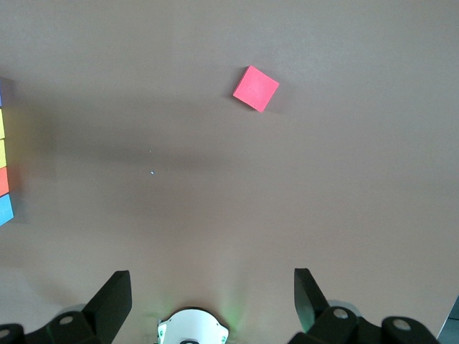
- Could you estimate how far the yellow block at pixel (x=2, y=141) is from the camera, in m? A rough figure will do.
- Around 0.57 metres.
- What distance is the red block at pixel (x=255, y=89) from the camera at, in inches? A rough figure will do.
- It's about 19 inches away.
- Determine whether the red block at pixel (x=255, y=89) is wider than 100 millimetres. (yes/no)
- No.
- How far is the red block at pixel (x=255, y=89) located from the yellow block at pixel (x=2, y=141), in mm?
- Close to 534 millimetres.
